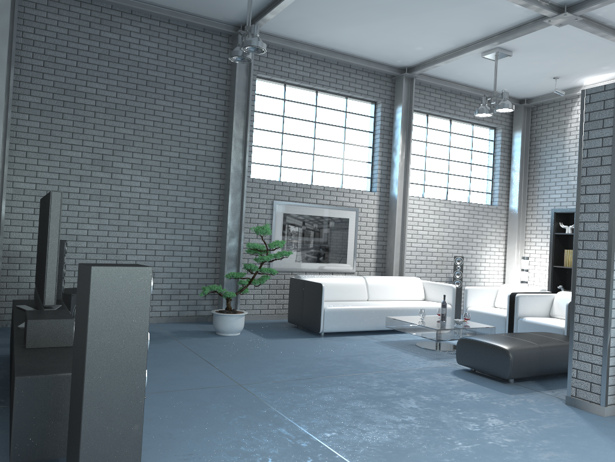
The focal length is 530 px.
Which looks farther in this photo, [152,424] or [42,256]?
[42,256]

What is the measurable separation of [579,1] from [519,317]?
12.1 ft

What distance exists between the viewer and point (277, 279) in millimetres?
7737

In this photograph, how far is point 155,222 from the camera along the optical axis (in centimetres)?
687

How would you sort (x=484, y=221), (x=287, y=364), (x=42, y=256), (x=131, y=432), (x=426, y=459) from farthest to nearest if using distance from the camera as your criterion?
(x=484, y=221) > (x=287, y=364) > (x=42, y=256) > (x=426, y=459) > (x=131, y=432)

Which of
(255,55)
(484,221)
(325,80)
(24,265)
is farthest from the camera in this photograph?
(484,221)

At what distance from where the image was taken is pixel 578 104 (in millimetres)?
9175

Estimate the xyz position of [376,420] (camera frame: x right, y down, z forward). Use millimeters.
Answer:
(462, 1273, 3578)

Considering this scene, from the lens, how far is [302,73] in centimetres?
790

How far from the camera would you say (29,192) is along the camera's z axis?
617 cm

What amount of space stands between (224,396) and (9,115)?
160 inches

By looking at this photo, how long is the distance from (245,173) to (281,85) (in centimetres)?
167

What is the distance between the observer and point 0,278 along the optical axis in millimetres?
5776

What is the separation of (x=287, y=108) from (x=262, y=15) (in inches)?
63.3

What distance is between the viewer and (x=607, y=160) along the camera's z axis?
404 cm

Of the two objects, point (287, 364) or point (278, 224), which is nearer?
point (287, 364)

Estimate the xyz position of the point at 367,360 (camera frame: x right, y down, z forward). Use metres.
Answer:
(0.61, 1.31, 5.41)

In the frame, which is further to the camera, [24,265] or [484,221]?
[484,221]

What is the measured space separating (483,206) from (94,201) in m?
6.68

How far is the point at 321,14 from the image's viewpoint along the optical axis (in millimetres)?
6646

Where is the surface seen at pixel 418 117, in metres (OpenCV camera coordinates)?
(1.93, -1.98, 9.24)

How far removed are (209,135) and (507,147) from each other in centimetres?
585

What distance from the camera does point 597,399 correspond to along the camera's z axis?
4.01m
